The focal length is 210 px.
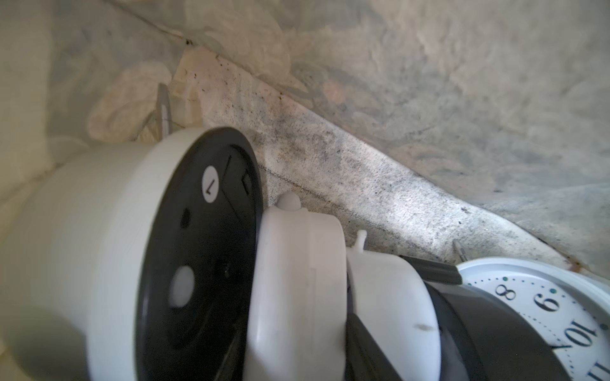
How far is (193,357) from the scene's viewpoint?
72 millimetres

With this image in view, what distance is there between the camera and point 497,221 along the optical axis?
0.17 meters

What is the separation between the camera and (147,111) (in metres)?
0.11

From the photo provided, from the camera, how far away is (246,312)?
98mm

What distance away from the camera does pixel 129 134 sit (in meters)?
0.10

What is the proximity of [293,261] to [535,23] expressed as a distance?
8.0 centimetres

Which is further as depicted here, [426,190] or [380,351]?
[426,190]

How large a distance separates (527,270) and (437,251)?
0.06 metres

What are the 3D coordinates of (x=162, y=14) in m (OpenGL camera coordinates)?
(-0.057, 0.074, -0.090)

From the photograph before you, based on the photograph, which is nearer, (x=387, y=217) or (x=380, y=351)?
(x=380, y=351)

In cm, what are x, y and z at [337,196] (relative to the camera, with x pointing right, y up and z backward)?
(3.2, 0.3, -16.7)

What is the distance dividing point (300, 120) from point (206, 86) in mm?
65

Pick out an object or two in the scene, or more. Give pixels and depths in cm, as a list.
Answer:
- white bell [389,306]: 8.9 cm

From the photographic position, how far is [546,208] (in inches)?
5.16

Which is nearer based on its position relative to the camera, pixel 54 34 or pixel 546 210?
pixel 54 34

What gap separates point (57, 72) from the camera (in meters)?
0.06

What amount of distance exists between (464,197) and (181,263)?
0.574ft

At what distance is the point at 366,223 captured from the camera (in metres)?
0.17
